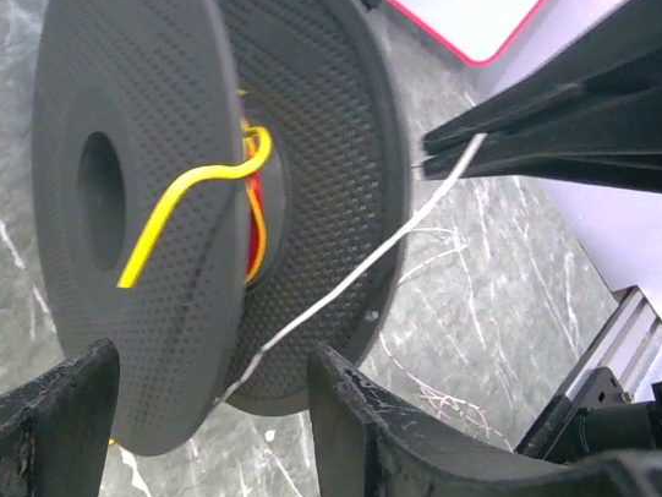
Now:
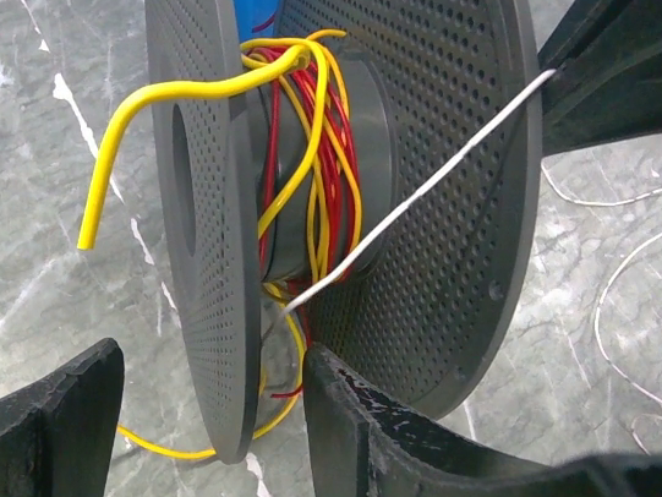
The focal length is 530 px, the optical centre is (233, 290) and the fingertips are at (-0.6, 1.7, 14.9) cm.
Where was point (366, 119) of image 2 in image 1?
[268, 172]
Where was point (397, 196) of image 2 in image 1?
[287, 231]
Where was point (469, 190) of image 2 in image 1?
[355, 242]
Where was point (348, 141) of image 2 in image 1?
[257, 187]
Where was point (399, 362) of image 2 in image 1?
[278, 364]
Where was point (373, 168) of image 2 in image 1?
[272, 207]
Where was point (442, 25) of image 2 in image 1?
[339, 117]
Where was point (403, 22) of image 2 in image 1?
[304, 104]
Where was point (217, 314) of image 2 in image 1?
[168, 330]
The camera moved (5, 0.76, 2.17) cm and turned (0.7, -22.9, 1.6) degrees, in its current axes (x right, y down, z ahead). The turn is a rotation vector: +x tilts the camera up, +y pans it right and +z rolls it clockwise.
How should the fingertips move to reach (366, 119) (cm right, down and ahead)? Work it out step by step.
Match in image 1: (268, 172)
Lens distortion: small
With the camera's turn undone = (268, 172) rotated by (-0.7, 22.9, -1.6) degrees = (495, 161)
Shift in x = 495 - 366 = 129 px
Pixels from centre = 495 - 233 = 262 px
Depth = (focal length * move right - pixels from centre * move ahead) / shift = (530 * 5 - 262 * 2.17) / 129 = (2650 - 568.54) / 129 = 2081.46 / 129 = 16.1 cm
Right of the camera = (x - centre x) * depth / focal length = (366 - 233) * 16.1 / 530 = 4.0 cm
Down from the camera = (y - centre y) * depth / focal length = (119 - 290) * 16.1 / 530 = -5.2 cm
Offset = (right, down, depth) - fingertips = (4.0, -5.2, 16.1) - (-0.6, 1.7, 14.9) = (4.6, -6.9, 1.2) cm
Between the fingers? no
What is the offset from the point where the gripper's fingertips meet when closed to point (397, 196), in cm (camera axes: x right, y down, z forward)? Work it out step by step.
Match in image 1: (287, 231)
Lens distortion: small
With the camera's turn undone = (287, 231) rotated by (-0.7, 22.9, -1.6) degrees = (521, 225)
Shift in x = 521 - 397 = 124 px
Pixels from centre = 521 - 233 = 288 px
Depth = (focal length * move right - pixels from centre * move ahead) / shift = (530 * 5 - 288 * 2.17) / 124 = (2650 - 624.96) / 124 = 2025.04 / 124 = 16.3 cm
Right of the camera = (x - centre x) * depth / focal length = (397 - 233) * 16.3 / 530 = 5.0 cm
Down from the camera = (y - centre y) * depth / focal length = (196 - 290) * 16.3 / 530 = -2.9 cm
Offset = (right, down, depth) - fingertips = (5.0, -2.9, 16.3) - (-0.6, 1.7, 14.9) = (5.6, -4.6, 1.4) cm
Between the fingers? no
